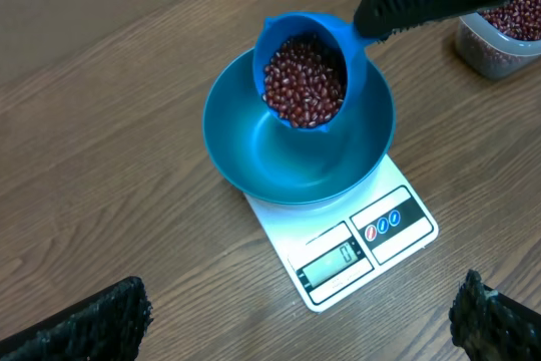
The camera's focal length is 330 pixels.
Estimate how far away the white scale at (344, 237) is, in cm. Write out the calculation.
Actual size: about 15.1 cm
Edges: (279, 256), (408, 182)
Apparent size = sqrt((408 - 279)^2 + (256 - 182)^2) = 149 px
Depth = focal length * actual size / apparent size = 330 * 15.1 / 149 = 33.4 cm
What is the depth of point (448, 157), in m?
0.37
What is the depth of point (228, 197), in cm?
36.6
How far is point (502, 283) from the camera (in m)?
0.32
